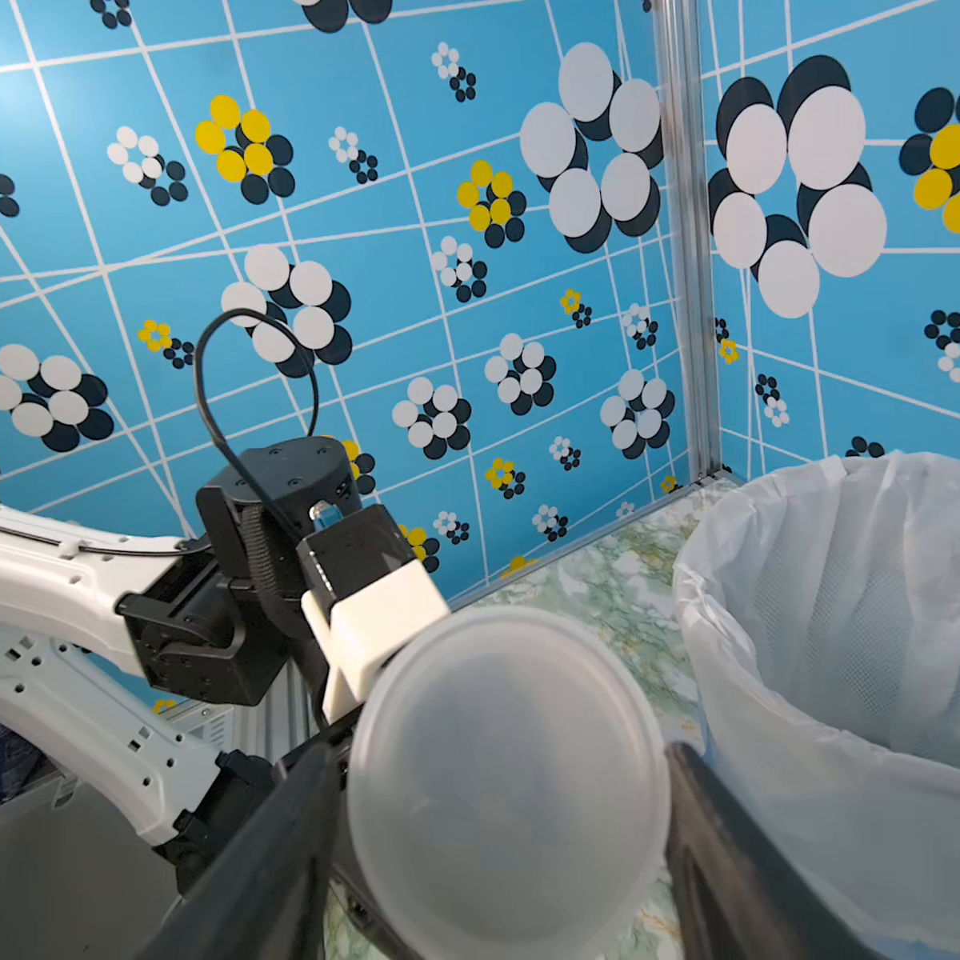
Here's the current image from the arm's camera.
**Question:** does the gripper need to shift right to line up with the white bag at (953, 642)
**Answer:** Yep.

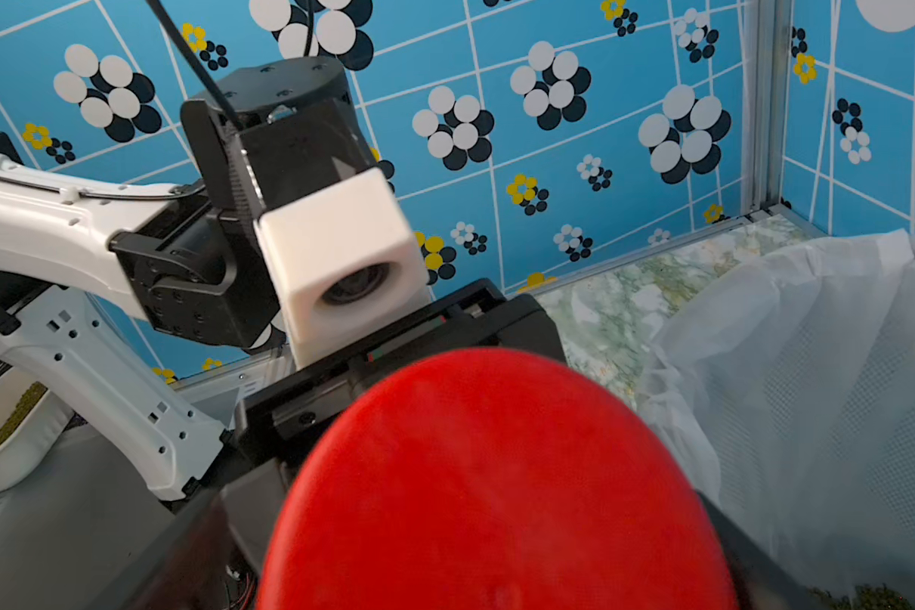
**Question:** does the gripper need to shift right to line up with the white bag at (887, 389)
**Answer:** Yep.

